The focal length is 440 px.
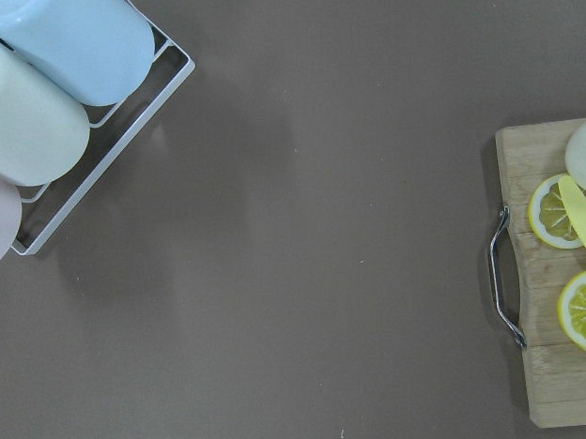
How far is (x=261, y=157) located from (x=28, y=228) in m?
0.221

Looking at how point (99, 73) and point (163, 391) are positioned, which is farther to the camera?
point (163, 391)

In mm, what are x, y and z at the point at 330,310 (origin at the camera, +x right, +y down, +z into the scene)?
(31, 77, 370)

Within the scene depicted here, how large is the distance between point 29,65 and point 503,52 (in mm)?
351

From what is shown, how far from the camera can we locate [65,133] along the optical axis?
0.287 m

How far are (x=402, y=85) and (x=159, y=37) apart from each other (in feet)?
0.699

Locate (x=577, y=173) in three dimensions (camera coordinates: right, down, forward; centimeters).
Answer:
(21.0, -3.4, 32.2)

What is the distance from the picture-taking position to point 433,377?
14.20 inches

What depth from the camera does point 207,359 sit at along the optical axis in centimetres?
37.8

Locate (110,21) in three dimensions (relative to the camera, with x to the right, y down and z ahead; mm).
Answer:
(-108, -118, 260)

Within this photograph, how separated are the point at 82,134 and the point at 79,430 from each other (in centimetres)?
26.4

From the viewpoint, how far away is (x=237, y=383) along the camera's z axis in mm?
375

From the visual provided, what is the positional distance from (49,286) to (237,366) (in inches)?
7.25

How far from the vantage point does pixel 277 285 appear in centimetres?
37.4

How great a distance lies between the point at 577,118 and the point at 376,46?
17.5 centimetres

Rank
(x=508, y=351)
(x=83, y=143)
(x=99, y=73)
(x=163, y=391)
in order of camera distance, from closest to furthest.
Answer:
(x=99, y=73) < (x=83, y=143) < (x=508, y=351) < (x=163, y=391)

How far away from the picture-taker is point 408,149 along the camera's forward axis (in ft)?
1.208

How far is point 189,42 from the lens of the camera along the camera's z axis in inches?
15.26

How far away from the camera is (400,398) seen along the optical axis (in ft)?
1.190

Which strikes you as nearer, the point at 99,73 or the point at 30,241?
the point at 99,73

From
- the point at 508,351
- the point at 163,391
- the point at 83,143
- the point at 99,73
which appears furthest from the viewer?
the point at 163,391

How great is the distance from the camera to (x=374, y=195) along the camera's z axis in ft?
1.212
